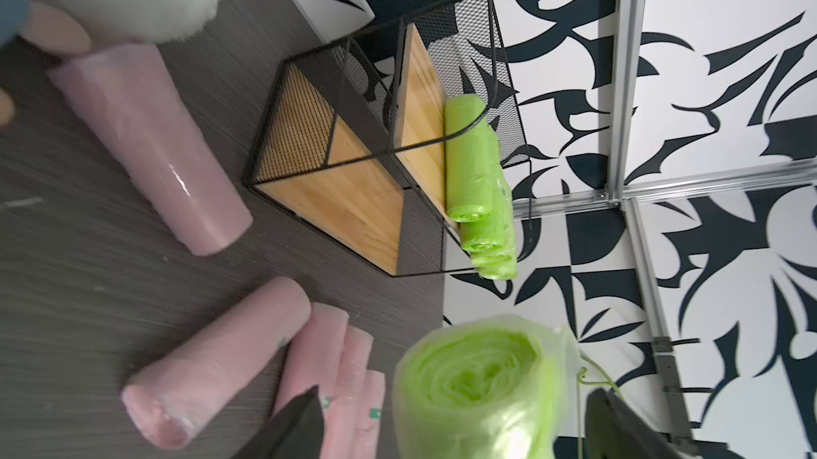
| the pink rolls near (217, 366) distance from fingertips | 23cm |
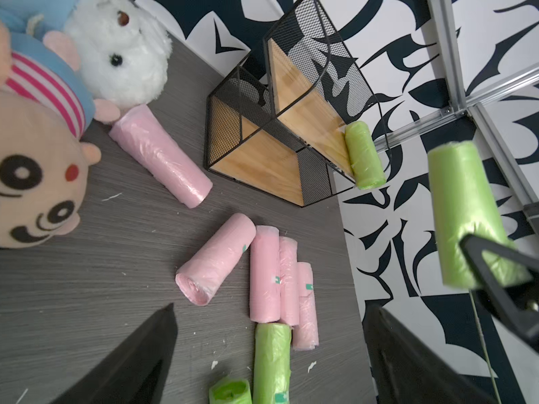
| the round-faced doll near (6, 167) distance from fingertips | 18cm |
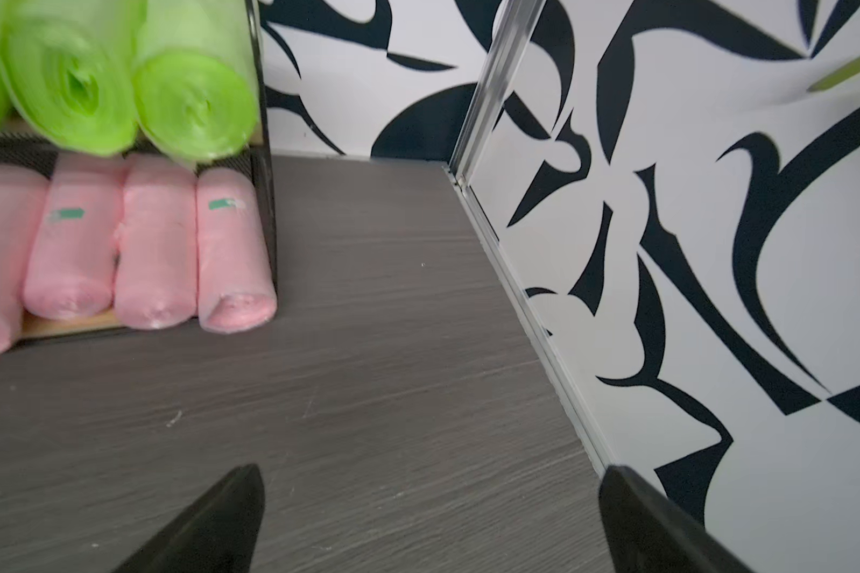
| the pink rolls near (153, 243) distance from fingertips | 29cm |
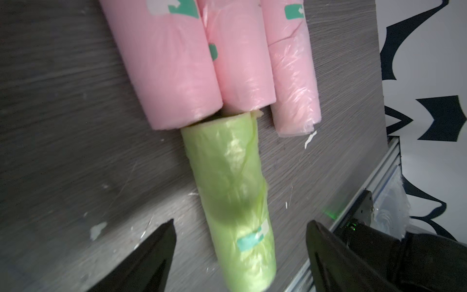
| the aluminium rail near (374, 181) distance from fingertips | 41cm |
